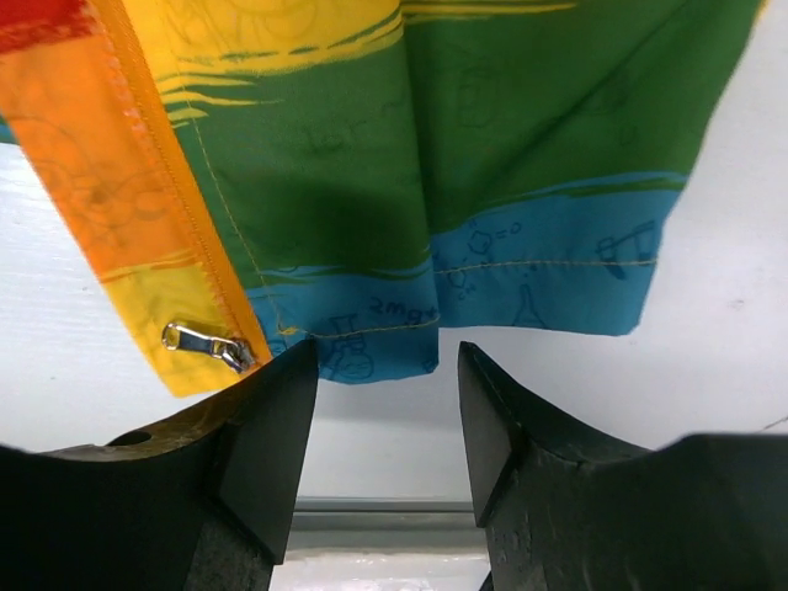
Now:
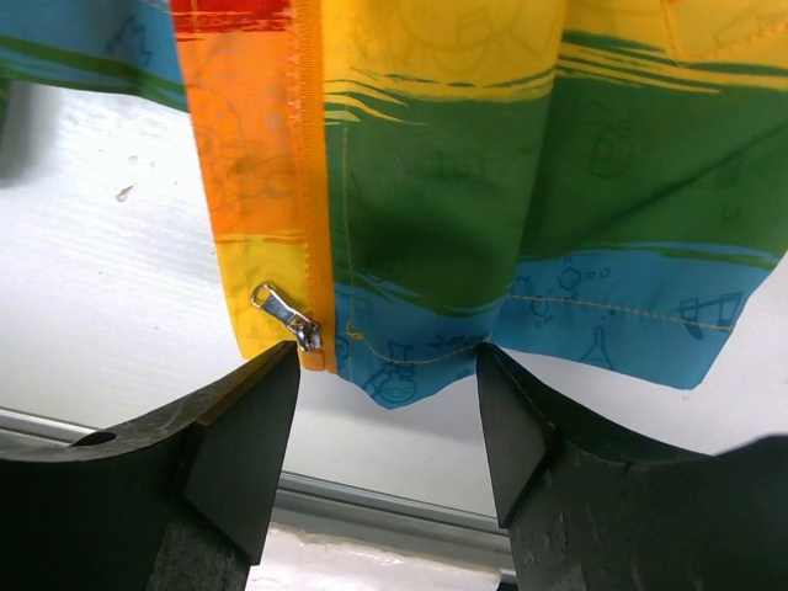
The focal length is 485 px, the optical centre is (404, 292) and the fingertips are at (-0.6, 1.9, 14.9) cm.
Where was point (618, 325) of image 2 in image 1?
[542, 280]
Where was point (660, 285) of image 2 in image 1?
[573, 229]
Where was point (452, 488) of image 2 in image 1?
[420, 476]
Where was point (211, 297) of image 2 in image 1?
[101, 335]
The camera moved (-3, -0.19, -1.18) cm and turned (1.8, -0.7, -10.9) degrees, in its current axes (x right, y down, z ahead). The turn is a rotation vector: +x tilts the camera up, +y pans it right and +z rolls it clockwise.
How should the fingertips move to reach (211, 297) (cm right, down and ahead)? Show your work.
Match in image 1: (101, 335)
Lens distortion: small
Corrected for the turn = (101, 335) rotated by (-1.8, 0.7, 10.9) degrees = (105, 293)
Parallax in x = 105 - 211 = -106 px
Pixels from centre = 105 - 404 = -299 px
Depth = (focal length · move right - pixels from centre · move ahead) / parallax = (485 · (-3) - (-299) · (-1.18)) / (-106) = (-1455 - 352.82) / (-106) = -1807.82 / (-106) = 17.1 cm
Right of the camera = (x - centre x) · depth / focal length = (211 - 404) · 17.1 / 485 = -6.8 cm
Down from the camera = (y - centre y) · depth / focal length = (297 - 292) · 17.1 / 485 = 0.2 cm
From the fingertips = (right, down, depth) - fingertips = (-6.8, 0.2, 17.1) - (-0.6, 1.9, 14.9) = (-6.2, -1.7, 2.2) cm
Between the fingers? no
